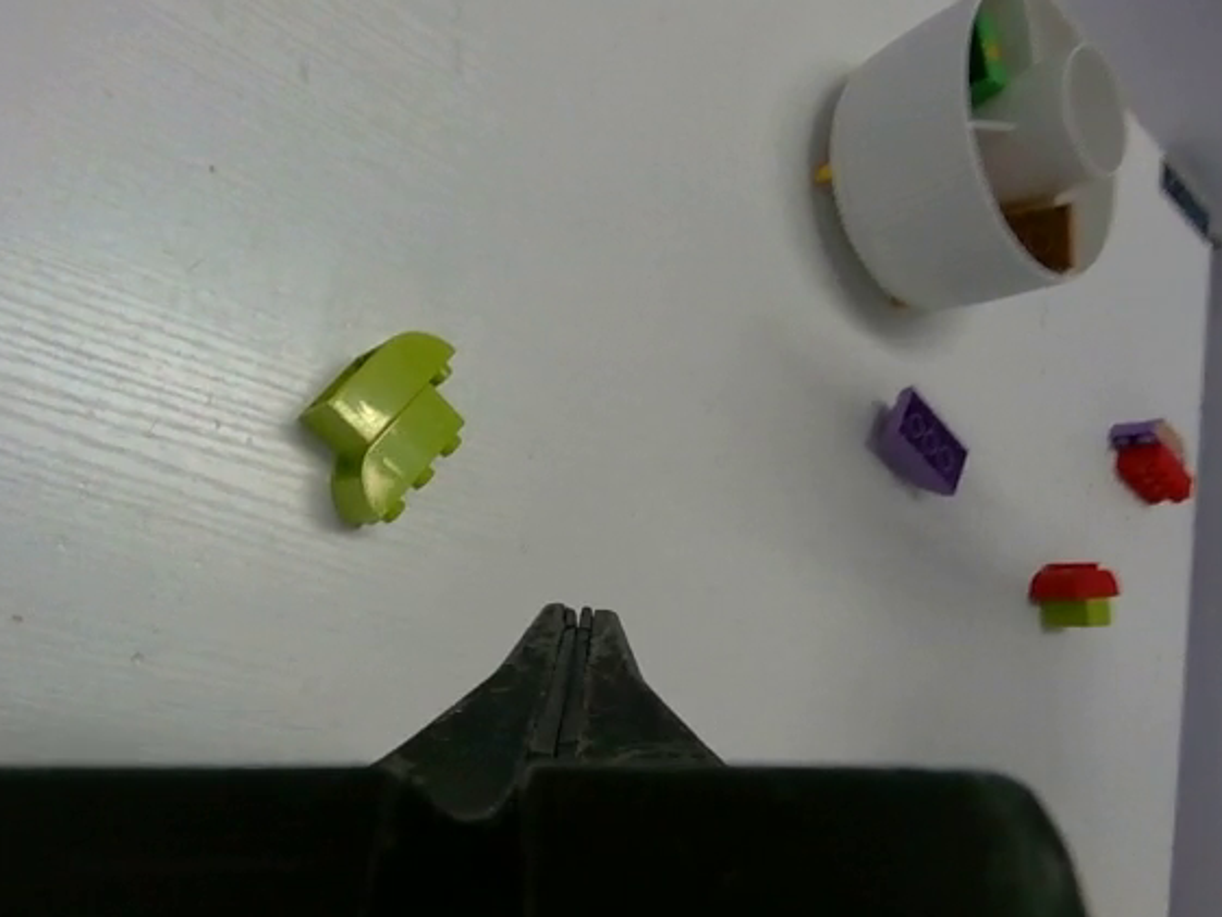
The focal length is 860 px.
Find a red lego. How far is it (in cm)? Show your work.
Pixel: (1066, 582)
Endpoints: (1030, 583), (1115, 579)
Size in pixels = √((1115 − 1030)² + (583 − 579)²) = 85 px
True size ≈ 5.5 cm
Distance from the camera = focal length × true size / size in pixels = 860 × 5.5 / 85 = 55.6 cm
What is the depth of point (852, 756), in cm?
46.3
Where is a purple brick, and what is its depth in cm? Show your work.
Pixel: (915, 445)
Endpoints: (893, 472), (944, 427)
Size in pixels = √((944 − 893)² + (472 − 427)²) = 68 px
True size ≈ 4.0 cm
Distance from the camera = focal length × true size / size in pixels = 860 × 4.0 / 68 = 50.6 cm
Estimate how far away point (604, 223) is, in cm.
37.7
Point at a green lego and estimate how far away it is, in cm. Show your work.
Pixel: (382, 414)
Endpoints: (332, 481), (447, 365)
Size in pixels = √((447 − 332)² + (481 − 365)²) = 163 px
True size ≈ 5.6 cm
Distance from the camera = focal length × true size / size in pixels = 860 × 5.6 / 163 = 29.5 cm
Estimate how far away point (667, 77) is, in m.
0.40
